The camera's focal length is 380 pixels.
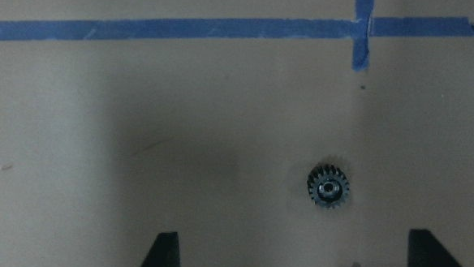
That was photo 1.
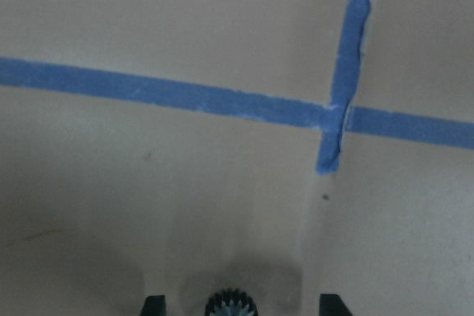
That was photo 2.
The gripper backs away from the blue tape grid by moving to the left.
